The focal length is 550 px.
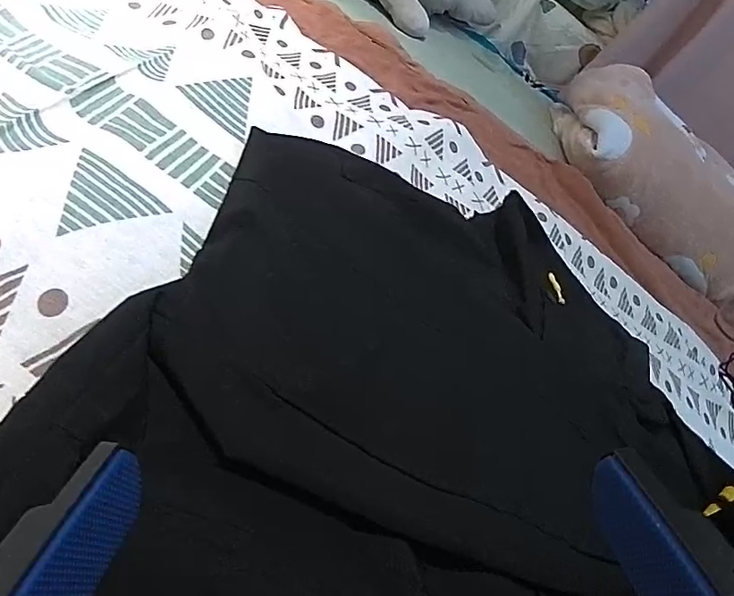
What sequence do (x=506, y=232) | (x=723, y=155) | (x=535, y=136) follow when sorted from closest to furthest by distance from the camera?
(x=506, y=232) < (x=535, y=136) < (x=723, y=155)

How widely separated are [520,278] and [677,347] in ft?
1.198

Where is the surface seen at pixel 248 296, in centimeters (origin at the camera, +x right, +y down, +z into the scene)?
(-6.2, -0.1, 28.6)

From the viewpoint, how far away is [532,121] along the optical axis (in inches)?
39.88

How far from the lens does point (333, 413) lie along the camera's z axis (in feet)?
0.882

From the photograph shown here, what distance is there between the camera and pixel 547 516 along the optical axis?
309 mm

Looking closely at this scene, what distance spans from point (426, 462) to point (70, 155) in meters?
0.275

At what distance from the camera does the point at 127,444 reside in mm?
201

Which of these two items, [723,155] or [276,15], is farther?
[723,155]

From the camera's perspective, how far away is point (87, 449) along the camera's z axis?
181 mm

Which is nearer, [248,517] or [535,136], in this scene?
[248,517]

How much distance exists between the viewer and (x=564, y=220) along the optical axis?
706 mm

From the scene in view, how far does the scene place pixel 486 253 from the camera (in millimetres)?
474

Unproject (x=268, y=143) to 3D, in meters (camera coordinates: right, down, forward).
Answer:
(-0.074, -0.117, 0.403)

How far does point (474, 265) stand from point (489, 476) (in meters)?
0.201

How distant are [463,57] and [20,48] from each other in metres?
0.900

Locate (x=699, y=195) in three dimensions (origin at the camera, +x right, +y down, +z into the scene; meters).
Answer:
(0.626, -0.192, 0.891)

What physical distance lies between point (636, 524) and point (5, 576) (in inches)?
4.30

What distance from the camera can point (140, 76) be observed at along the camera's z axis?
384 millimetres

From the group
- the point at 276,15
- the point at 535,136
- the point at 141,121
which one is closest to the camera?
the point at 141,121

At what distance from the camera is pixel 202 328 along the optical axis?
0.253m

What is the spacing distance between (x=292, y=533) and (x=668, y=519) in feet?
0.571

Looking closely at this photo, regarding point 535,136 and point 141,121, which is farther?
point 535,136
